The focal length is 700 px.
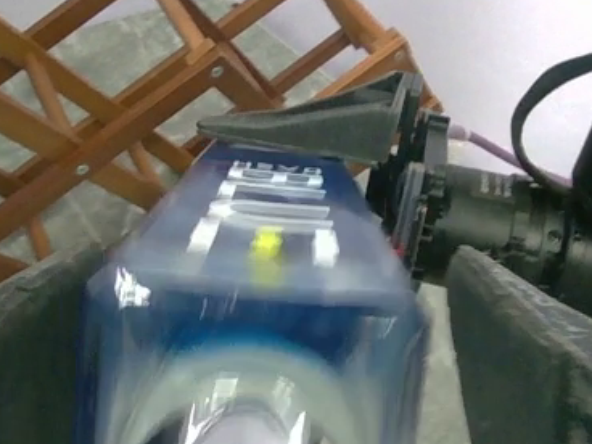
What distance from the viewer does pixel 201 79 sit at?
1.408 feet

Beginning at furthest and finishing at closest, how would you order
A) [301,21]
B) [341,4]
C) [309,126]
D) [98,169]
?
1. [301,21]
2. [341,4]
3. [98,169]
4. [309,126]

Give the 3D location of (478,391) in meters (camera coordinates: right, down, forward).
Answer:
(0.032, 0.030, 0.124)

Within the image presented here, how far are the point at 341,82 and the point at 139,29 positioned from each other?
0.405 metres

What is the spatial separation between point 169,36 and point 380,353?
0.772 m

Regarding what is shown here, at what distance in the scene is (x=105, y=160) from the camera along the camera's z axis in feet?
1.453

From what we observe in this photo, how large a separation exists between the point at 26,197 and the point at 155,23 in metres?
0.465

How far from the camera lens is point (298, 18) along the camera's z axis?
92.8 centimetres

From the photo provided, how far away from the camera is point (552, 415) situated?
3.49 inches

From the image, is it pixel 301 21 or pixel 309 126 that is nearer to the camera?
pixel 309 126

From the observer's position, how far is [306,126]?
25.8cm

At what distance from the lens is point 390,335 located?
115 mm

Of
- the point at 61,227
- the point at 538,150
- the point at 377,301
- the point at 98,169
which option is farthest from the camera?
the point at 538,150

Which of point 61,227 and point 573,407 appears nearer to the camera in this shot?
point 573,407

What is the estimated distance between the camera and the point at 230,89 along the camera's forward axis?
455 millimetres

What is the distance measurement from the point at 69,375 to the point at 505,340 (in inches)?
2.93

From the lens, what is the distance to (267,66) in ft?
2.780

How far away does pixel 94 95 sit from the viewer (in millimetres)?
546

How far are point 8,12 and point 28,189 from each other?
35.5 centimetres

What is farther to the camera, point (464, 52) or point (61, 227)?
point (464, 52)

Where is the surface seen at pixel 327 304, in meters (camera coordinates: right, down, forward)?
(0.005, 0.013, 0.110)

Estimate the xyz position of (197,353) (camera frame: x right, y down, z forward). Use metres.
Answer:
(-0.017, 0.022, 0.119)

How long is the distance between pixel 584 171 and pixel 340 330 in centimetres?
20.1
